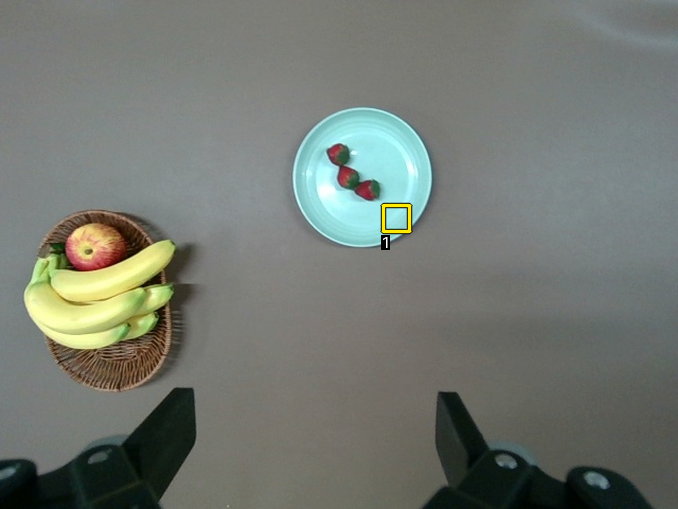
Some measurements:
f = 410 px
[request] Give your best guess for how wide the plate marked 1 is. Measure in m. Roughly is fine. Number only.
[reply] 0.20
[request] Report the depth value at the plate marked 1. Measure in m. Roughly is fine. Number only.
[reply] 0.60
